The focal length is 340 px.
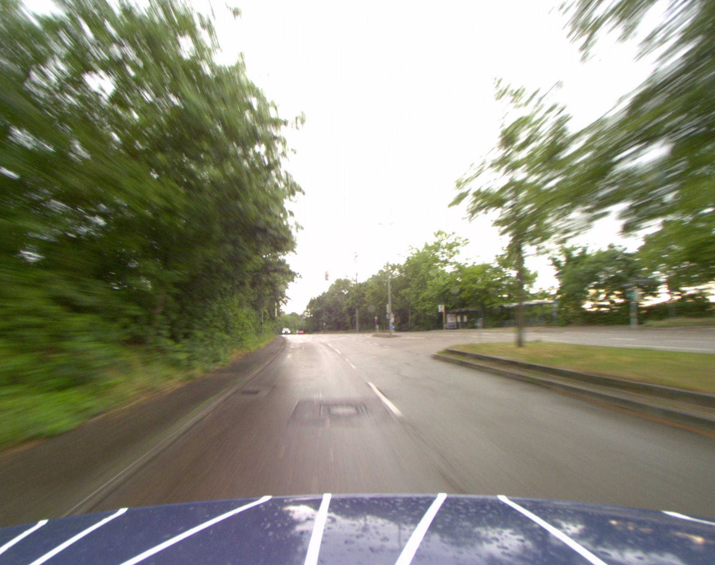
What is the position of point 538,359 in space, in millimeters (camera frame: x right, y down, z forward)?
(5731, 2531, 11285)

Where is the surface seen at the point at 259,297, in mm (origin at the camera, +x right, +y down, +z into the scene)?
(-8227, 1218, 27553)

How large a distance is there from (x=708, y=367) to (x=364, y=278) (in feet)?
232

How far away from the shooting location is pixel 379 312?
6656cm

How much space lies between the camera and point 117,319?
8.02 meters

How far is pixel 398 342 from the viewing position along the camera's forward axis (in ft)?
92.9

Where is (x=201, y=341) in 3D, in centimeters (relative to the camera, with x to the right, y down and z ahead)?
(-568, 210, 1166)

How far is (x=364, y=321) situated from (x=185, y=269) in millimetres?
64170

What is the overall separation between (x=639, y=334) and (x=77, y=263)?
105 ft

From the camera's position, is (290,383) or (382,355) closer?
(290,383)

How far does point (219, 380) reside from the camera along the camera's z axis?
915 cm

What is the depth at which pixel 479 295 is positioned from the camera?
47542 mm

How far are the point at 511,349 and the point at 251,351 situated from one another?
1226 centimetres

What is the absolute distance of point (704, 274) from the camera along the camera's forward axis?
26.3 metres

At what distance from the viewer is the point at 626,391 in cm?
633

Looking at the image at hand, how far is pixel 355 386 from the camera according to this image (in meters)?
9.64

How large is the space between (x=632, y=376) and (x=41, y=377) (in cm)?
1162

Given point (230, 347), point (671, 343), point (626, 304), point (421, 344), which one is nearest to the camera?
point (230, 347)

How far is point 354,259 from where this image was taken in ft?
247

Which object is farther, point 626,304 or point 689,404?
point 626,304

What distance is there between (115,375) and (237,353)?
27.4ft

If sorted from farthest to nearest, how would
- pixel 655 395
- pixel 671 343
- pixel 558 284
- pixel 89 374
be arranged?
1. pixel 558 284
2. pixel 671 343
3. pixel 655 395
4. pixel 89 374

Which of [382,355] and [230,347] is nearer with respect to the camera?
[230,347]
